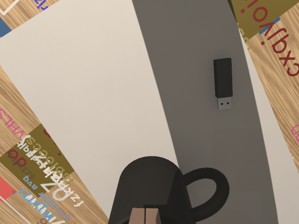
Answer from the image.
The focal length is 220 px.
The plug at <223, 82> from the spot at pixel <32, 115>, distance? Somewhere around 18.5 cm.
What's the depth of the plug at <223, 82> in this frame? The depth is 19.4 cm.
Do you think the spot at pixel <209, 52> or the mug at <165, 191> is closer to the camera? That's the mug at <165, 191>.
Quick one: depth of the spot at pixel <32, 115>? That's 21.4 cm.
From the camera, how far is the spot at pixel <224, 18>? Its depth is about 19.0 cm.
